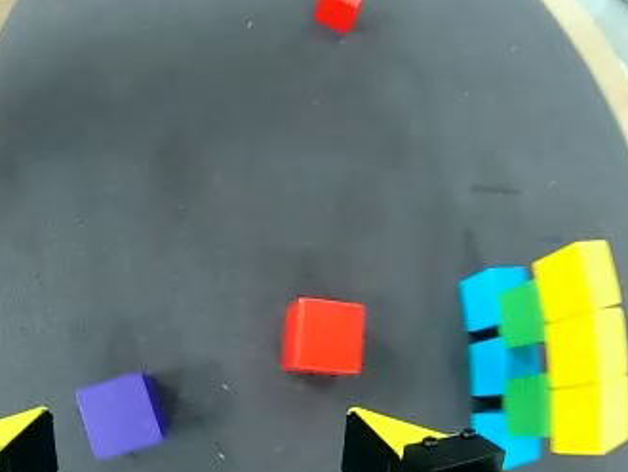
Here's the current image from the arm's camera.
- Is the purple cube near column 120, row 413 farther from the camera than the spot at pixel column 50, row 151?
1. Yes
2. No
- 2. No
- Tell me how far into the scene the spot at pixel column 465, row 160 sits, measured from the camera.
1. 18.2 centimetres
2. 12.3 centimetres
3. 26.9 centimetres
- 3. 26.9 centimetres
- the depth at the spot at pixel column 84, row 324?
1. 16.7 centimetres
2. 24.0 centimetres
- 1. 16.7 centimetres
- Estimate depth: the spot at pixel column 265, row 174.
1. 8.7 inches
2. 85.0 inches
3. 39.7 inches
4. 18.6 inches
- 1. 8.7 inches
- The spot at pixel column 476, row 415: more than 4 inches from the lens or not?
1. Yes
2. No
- 1. Yes
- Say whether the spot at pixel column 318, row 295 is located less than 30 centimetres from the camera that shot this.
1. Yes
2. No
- 1. Yes
